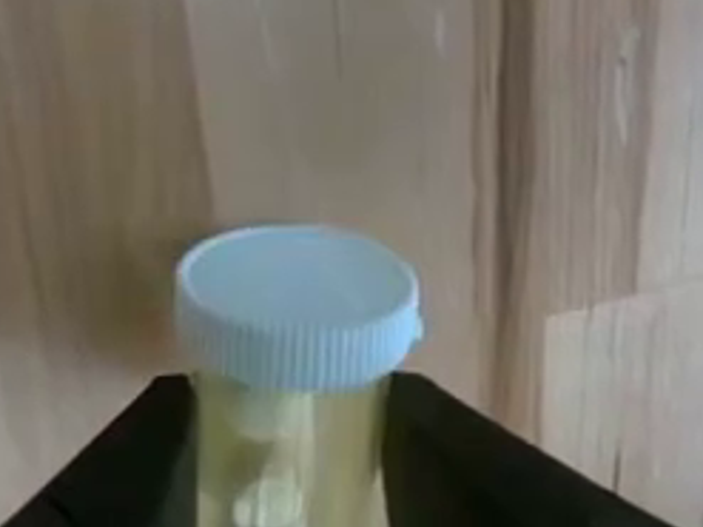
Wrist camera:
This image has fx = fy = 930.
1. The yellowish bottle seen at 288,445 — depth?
Estimated at 10 centimeters.
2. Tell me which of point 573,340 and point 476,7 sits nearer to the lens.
Point 476,7 is closest.
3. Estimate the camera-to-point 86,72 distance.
Its depth is about 9 centimeters.
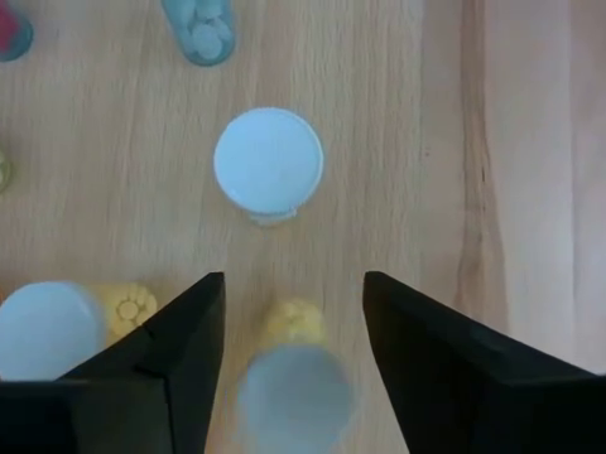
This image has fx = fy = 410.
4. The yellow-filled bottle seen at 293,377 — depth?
Estimated at 9 centimeters.
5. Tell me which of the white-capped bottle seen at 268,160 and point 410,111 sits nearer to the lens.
The white-capped bottle seen at 268,160 is closest.
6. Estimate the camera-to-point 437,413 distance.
Its depth is about 8 centimeters.
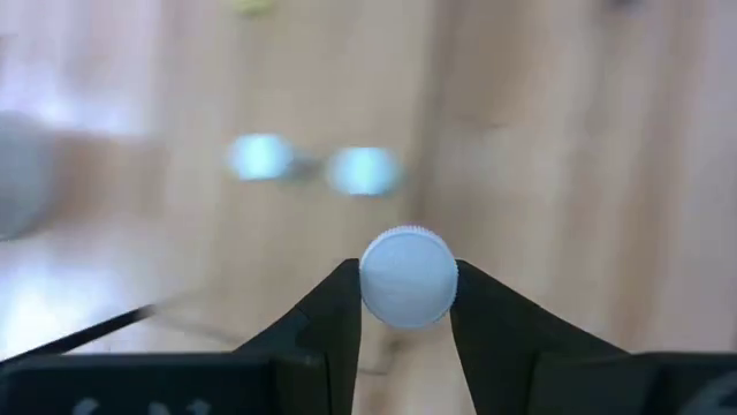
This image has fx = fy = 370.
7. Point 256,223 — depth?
Estimated at 28 centimeters.
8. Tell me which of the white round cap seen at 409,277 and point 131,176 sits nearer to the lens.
The white round cap seen at 409,277 is closest.
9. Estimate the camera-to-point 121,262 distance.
Its depth is about 35 centimeters.
